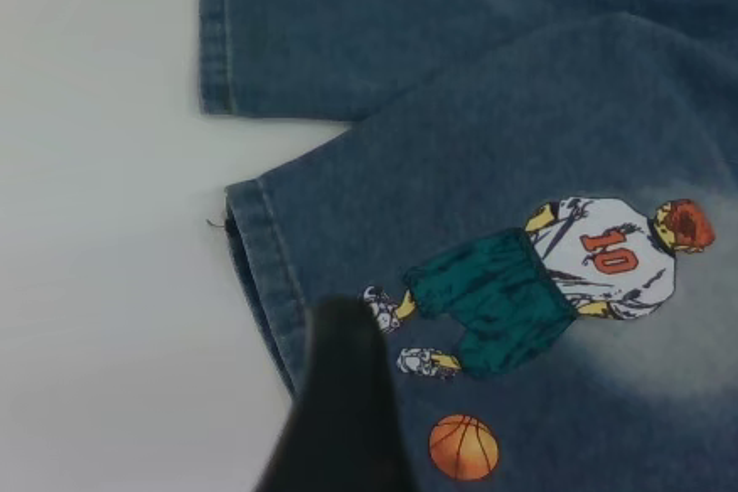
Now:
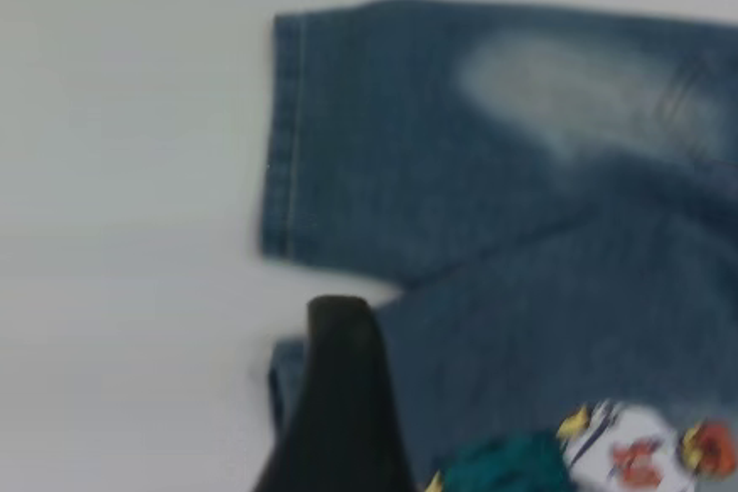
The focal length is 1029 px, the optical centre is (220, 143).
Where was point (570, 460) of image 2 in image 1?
[541, 254]
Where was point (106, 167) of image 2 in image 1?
[33, 49]
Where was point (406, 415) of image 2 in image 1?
[370, 238]
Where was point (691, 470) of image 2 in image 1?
[668, 248]
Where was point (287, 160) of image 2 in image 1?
[220, 18]
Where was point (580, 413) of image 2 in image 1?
[545, 210]
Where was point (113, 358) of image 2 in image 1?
[61, 229]
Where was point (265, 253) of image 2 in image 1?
[208, 111]
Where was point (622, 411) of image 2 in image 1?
[589, 203]
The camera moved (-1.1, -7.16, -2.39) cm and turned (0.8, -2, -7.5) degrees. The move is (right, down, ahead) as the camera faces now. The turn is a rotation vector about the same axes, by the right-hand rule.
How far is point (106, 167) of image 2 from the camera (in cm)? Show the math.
In image 1: (33, 49)
Lens distortion: small
Corrected for the turn = (33, 49) rotated by (-0.8, 2, 7.5) degrees = (83, 43)
Parallax in y = 43 - 167 = -124 px
Pixels from centre = 43 - 143 = -100 px
Depth = (focal length * move down - pixels from centre * move ahead) / parallax = (1029 * (-7.16) - (-100) * (-2.39)) / (-124) = (-7367.64 - 239) / (-124) = -7606.64 / (-124) = 61.3 cm
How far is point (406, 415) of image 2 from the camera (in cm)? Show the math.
In image 1: (370, 238)
Lens distortion: small
Corrected for the turn = (370, 238) rotated by (-0.8, 2, 7.5) degrees = (392, 274)
Parallax in y = 274 - 415 = -141 px
Pixels from centre = 274 - 143 = 131 px
Depth = (focal length * move down - pixels from centre * move ahead) / parallax = (1029 * (-7.16) - 131 * (-2.39)) / (-141) = (-7367.64 - (-313.09)) / (-141) = -7054.55 / (-141) = 50.0 cm
